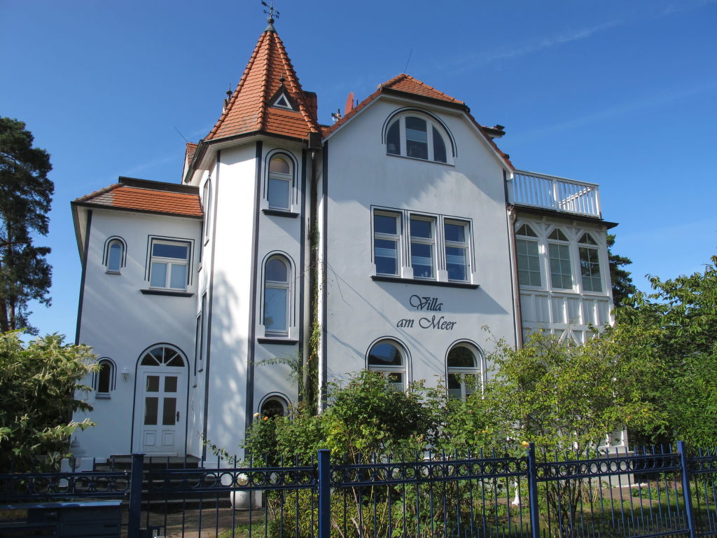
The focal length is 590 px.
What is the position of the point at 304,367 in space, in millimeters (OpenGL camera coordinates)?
(-1191, -2187, -13156)

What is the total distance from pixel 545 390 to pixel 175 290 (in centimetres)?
1056

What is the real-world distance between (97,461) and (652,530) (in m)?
11.5

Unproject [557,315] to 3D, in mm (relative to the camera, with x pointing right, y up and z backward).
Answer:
(5551, -1302, -16547)

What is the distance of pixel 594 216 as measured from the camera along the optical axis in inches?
699

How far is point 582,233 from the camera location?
17734 mm

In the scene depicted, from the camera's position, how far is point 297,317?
13570mm

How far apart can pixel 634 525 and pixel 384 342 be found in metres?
6.41

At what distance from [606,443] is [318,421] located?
4674mm

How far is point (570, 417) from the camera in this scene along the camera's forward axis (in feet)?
30.0

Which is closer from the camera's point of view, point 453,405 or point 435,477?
point 435,477

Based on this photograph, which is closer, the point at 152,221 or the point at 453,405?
the point at 453,405

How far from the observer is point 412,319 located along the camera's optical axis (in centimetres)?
1421

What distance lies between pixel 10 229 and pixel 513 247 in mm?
21612

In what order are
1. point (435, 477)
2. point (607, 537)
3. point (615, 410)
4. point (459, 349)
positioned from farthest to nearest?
point (459, 349), point (615, 410), point (607, 537), point (435, 477)

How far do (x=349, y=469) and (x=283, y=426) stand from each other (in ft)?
15.7

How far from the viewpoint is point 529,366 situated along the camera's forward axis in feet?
32.3

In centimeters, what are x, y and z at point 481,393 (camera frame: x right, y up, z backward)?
(208, -210, -1001)

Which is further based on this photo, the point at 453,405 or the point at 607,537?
the point at 453,405

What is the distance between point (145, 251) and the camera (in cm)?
1620

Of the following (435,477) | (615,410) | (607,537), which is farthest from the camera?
(615,410)

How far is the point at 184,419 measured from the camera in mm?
15430

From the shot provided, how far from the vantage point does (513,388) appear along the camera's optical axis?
965cm
